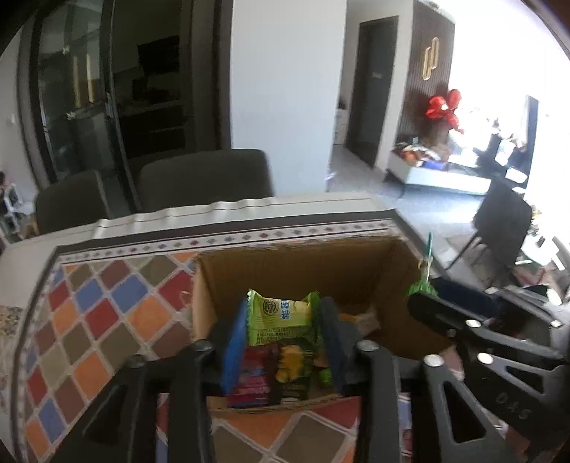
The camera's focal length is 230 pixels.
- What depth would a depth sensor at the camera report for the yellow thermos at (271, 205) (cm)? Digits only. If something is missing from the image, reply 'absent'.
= absent
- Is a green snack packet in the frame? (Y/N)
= Y
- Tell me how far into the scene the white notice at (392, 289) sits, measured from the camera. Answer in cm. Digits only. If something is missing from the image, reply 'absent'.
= absent
